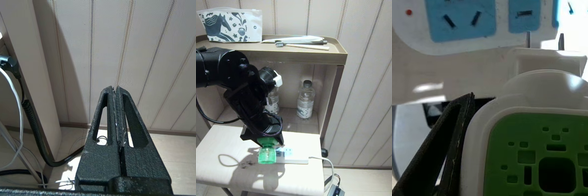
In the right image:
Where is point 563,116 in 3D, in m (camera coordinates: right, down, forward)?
(0.021, 0.005, 0.090)

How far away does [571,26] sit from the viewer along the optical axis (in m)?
0.196

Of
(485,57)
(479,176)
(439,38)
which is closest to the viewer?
(479,176)

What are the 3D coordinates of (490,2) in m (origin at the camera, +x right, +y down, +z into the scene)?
(0.000, -0.051, 0.176)

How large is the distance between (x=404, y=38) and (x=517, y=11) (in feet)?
0.207

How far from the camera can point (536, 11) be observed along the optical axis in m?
0.185

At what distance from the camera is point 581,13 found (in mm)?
192

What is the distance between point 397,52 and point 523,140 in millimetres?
150

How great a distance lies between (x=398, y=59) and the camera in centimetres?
21.7

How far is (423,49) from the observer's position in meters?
0.183

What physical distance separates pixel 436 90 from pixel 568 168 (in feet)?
0.547

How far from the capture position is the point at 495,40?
188 mm

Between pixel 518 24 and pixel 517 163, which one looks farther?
pixel 518 24

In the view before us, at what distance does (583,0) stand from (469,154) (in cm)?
13.7

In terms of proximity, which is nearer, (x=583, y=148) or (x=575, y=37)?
(x=583, y=148)

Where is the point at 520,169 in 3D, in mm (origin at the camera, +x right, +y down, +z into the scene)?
(8, 18, 81)

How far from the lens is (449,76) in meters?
0.231

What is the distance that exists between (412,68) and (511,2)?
0.083 metres

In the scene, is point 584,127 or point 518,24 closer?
point 584,127

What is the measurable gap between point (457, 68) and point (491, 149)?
5.87 inches

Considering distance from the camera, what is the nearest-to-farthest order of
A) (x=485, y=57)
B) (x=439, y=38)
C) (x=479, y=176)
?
(x=479, y=176), (x=439, y=38), (x=485, y=57)

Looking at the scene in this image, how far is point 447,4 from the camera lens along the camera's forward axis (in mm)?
172

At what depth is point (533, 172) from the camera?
0.264 ft
